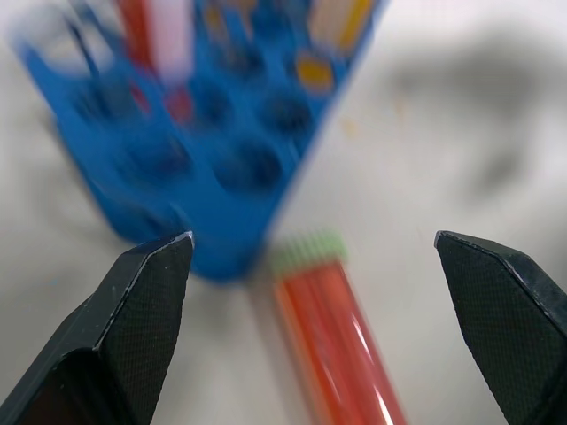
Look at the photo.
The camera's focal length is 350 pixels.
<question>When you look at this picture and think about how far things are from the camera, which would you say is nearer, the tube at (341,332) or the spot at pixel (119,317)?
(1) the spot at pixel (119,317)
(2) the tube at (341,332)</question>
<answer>1</answer>
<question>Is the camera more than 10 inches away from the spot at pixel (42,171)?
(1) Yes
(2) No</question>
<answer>2</answer>
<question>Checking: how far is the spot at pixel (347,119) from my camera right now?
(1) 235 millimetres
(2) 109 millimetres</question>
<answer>1</answer>
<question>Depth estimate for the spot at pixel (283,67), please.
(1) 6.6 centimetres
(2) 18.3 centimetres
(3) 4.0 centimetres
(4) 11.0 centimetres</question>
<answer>2</answer>
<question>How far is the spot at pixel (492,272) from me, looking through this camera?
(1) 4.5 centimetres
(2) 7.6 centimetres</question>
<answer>2</answer>
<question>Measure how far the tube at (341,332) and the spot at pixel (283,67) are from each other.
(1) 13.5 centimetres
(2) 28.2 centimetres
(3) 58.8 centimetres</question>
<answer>1</answer>
